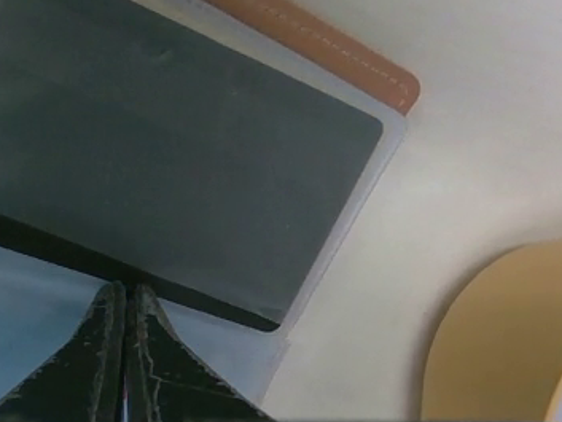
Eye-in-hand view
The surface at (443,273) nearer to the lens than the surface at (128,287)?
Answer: no
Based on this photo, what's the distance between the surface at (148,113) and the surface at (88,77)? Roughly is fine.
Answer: 15 mm
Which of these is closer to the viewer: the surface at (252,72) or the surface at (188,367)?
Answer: the surface at (188,367)
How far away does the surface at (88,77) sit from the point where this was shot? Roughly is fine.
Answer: 131 mm
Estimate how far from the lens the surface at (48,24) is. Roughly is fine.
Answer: 126 mm
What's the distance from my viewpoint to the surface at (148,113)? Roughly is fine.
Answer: 138 mm
